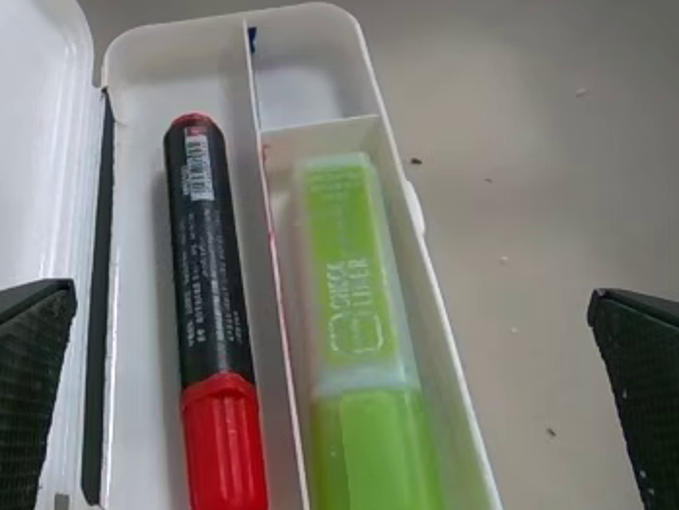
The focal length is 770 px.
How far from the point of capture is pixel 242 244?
21.3 centimetres

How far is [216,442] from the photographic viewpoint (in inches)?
6.51

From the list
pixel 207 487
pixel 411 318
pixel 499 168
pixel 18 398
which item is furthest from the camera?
pixel 499 168

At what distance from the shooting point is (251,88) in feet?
0.777

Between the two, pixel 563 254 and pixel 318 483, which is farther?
pixel 563 254

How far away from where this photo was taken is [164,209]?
221 millimetres

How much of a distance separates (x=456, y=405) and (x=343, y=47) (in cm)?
13.5

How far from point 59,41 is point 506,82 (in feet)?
0.476

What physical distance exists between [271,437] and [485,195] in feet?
0.318

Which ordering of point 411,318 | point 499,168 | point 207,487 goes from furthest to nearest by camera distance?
point 499,168 → point 411,318 → point 207,487

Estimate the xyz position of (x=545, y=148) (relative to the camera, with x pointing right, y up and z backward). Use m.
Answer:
(0.062, 0.032, -0.238)

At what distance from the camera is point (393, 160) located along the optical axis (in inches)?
8.46

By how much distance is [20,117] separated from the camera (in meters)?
0.202

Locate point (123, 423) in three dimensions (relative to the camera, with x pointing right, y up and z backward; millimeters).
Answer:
(-52, -40, -180)

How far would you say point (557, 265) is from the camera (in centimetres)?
21.3

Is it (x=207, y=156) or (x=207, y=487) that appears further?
(x=207, y=156)

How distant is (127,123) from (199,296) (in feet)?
0.273

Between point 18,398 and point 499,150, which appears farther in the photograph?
point 499,150

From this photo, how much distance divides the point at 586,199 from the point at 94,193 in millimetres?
141

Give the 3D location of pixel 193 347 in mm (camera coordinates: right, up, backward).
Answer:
(-35, -22, -179)

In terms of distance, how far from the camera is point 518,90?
25.5 centimetres

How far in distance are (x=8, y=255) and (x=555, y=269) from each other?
0.141m

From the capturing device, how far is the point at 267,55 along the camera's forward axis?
26.1 cm
